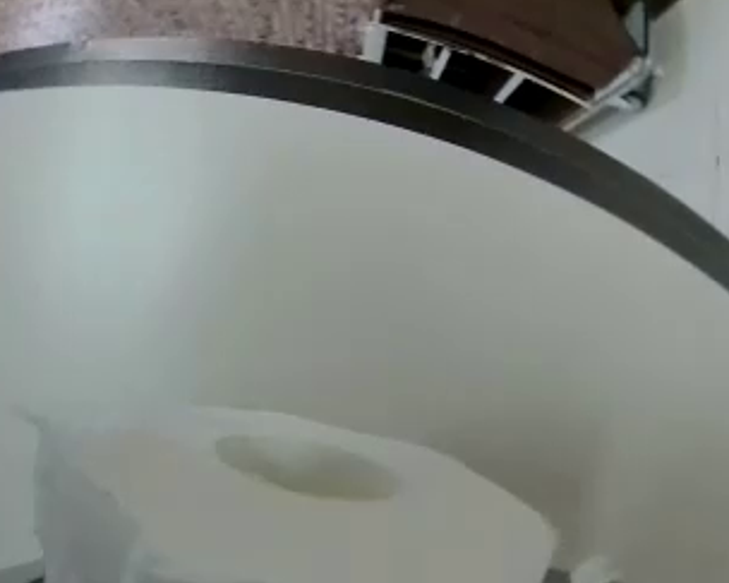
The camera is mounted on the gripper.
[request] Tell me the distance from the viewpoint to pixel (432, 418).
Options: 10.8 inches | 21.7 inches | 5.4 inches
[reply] 5.4 inches
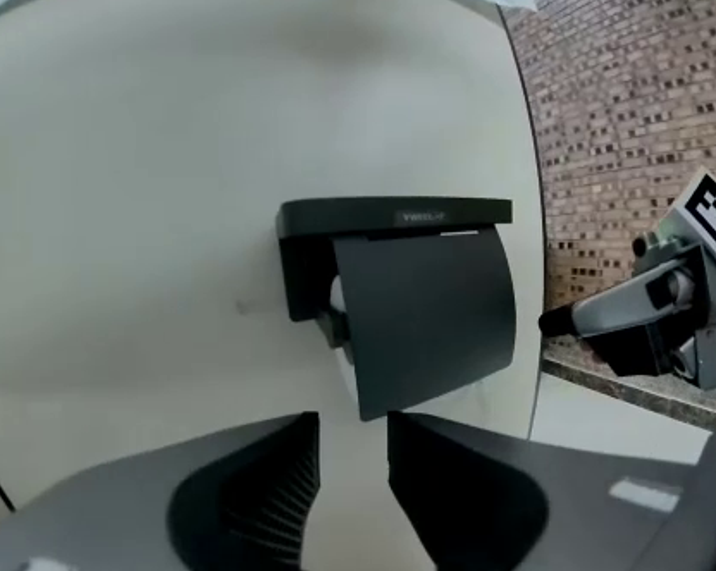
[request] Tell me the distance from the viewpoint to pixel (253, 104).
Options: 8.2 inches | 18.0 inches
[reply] 8.2 inches
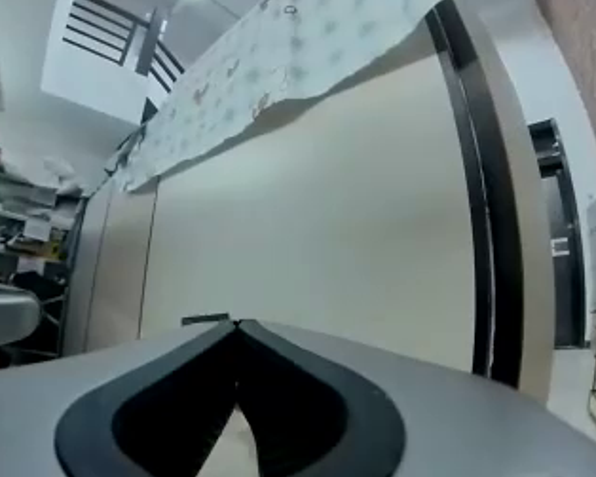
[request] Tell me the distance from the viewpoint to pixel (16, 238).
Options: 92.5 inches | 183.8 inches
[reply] 92.5 inches
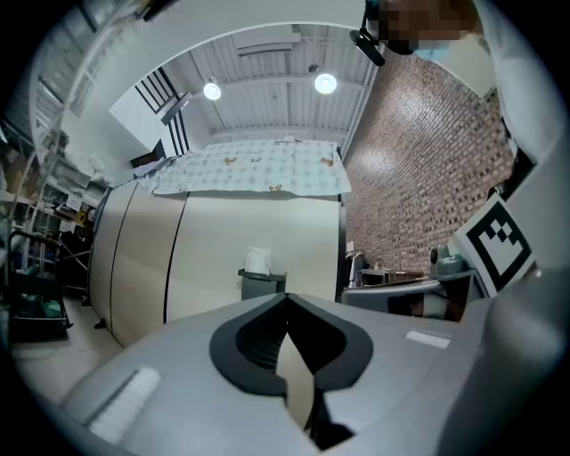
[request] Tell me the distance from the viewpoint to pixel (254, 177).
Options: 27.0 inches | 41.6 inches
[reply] 27.0 inches
